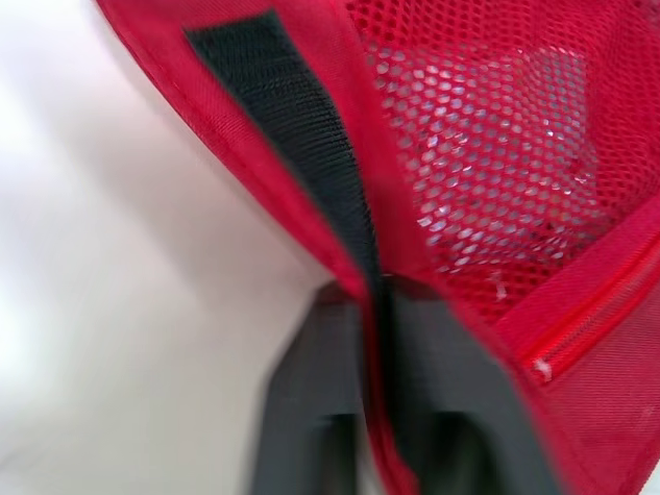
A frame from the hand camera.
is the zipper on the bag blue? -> No, it's red.
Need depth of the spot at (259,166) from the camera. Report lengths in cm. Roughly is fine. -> 9
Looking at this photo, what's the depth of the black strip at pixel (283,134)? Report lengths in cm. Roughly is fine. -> 9
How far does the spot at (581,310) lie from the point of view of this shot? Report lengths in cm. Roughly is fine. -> 11
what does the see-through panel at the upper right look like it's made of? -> Red mesh netting
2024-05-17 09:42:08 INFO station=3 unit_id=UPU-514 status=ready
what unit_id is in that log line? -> The unit_id is UPU-514.
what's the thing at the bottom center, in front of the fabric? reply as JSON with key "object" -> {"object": "dark gripper jaws, blurry"}
